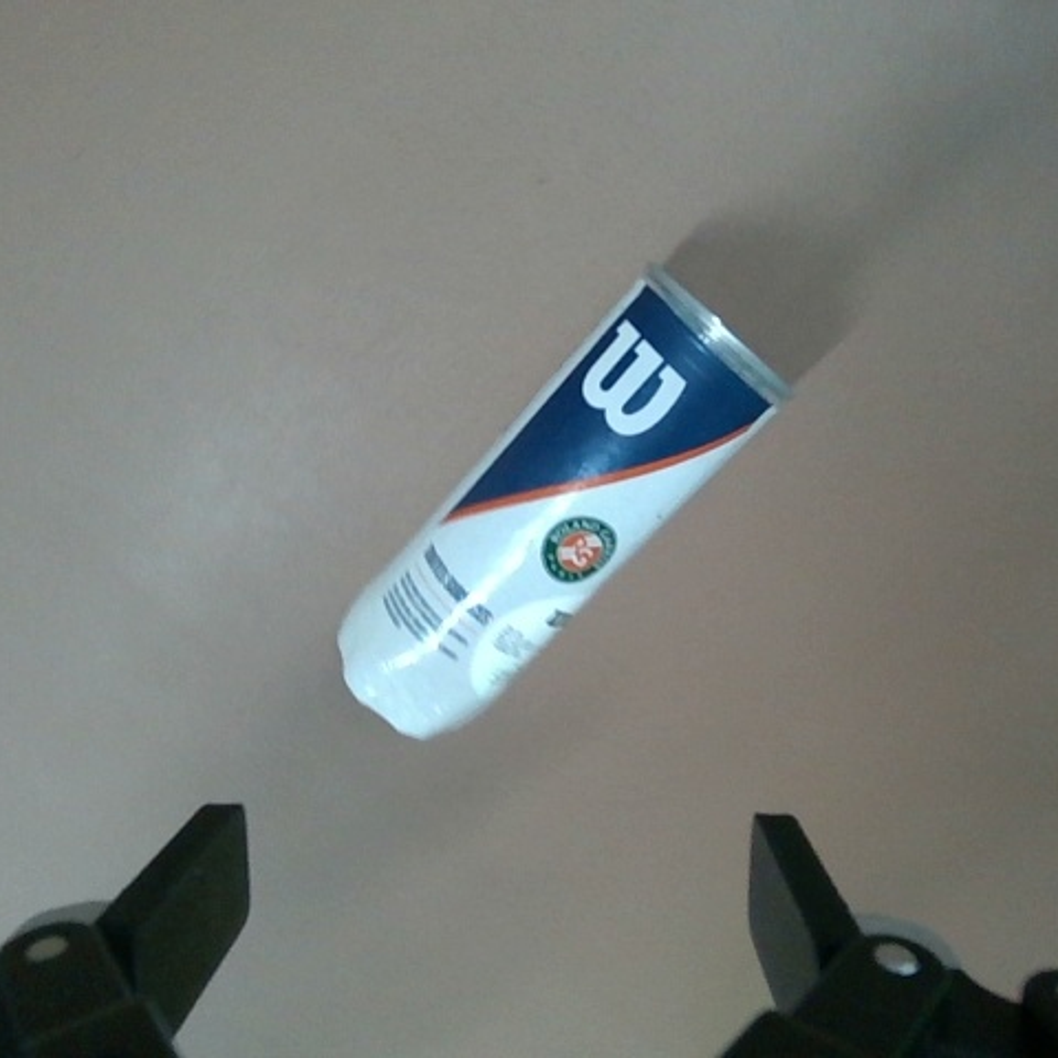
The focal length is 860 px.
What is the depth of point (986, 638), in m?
0.400
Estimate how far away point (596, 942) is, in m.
0.479
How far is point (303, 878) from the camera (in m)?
0.479
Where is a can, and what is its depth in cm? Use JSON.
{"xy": [662, 395], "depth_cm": 30.1}
